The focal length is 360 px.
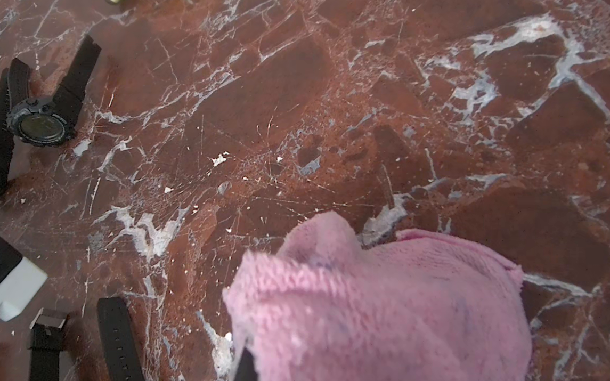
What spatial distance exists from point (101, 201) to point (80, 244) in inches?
1.49

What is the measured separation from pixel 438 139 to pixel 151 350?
24.0 centimetres

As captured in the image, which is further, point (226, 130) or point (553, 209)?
point (226, 130)

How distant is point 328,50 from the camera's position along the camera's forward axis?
0.930 feet

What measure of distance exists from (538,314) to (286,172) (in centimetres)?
16.3

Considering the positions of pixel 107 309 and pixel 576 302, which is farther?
pixel 107 309

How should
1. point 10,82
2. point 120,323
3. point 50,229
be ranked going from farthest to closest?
point 10,82 → point 50,229 → point 120,323

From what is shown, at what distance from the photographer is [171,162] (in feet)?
0.975

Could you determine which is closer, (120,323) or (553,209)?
(553,209)

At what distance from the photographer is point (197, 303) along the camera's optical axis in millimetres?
260

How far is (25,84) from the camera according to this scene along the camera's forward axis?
1.217ft

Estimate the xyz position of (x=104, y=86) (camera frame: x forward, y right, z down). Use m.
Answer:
(0.345, -0.210, -0.101)

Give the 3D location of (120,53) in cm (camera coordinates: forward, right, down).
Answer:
(35.2, -19.8, -13.6)

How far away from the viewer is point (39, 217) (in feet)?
1.059

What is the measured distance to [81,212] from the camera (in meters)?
0.310

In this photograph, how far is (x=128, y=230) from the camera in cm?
29.1

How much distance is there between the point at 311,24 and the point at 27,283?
0.883 feet

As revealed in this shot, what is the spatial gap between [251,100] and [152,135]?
9.9 centimetres

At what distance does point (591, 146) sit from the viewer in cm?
22.2

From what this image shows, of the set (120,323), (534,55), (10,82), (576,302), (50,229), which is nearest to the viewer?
(576,302)

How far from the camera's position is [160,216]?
0.939ft

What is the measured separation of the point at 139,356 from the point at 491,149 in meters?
0.271

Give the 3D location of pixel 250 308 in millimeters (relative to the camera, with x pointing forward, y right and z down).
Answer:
(85, -13, 24)
